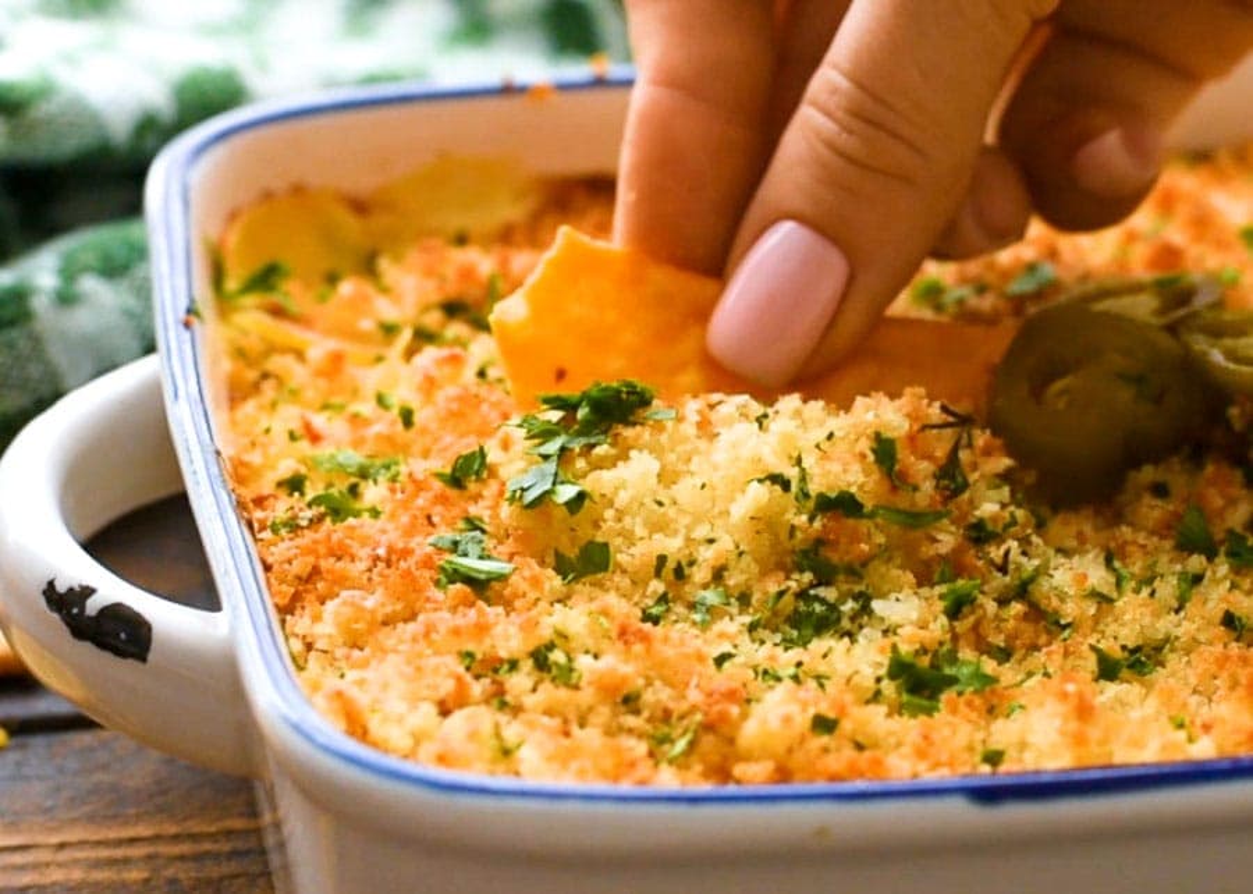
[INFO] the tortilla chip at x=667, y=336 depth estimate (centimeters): 29.3
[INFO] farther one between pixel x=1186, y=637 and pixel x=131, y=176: pixel x=131, y=176
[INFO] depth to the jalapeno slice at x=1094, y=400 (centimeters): 28.9
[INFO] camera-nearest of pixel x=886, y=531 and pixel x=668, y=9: pixel x=886, y=531
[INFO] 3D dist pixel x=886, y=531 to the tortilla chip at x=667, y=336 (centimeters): 4.0
